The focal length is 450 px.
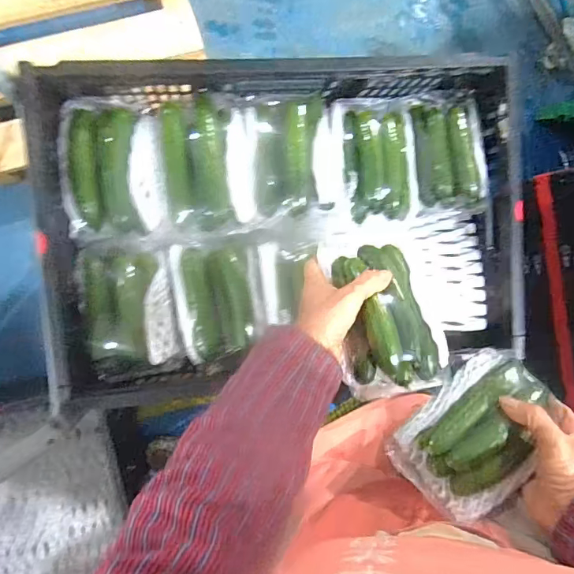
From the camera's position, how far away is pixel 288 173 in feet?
1.82

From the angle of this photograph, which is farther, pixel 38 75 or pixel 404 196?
pixel 404 196

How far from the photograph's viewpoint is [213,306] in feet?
1.90

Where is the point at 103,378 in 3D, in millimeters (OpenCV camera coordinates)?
(-229, 114, 560)

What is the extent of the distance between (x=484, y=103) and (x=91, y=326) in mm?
608

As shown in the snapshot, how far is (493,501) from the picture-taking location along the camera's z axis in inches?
17.63

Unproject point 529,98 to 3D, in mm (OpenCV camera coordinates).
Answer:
(653, -508, 1207)

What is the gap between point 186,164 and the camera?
57.0 centimetres

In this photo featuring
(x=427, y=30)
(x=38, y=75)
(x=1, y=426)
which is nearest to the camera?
(x=38, y=75)

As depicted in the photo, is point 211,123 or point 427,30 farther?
point 427,30

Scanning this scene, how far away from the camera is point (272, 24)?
1110 millimetres

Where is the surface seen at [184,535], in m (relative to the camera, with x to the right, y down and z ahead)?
(-0.065, 0.158, 0.284)

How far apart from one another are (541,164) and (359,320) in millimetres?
1056

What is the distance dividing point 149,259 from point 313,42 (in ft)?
2.80

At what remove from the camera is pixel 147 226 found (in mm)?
560

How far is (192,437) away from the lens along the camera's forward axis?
1.135 feet

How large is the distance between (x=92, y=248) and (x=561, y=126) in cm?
118.7

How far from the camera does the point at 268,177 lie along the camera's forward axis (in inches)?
23.26

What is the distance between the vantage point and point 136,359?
552 millimetres

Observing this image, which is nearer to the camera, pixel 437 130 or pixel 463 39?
pixel 437 130

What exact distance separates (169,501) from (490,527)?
0.33m

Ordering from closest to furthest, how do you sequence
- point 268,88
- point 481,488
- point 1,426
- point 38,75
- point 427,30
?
point 481,488
point 38,75
point 268,88
point 1,426
point 427,30

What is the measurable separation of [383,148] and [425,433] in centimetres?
34.8
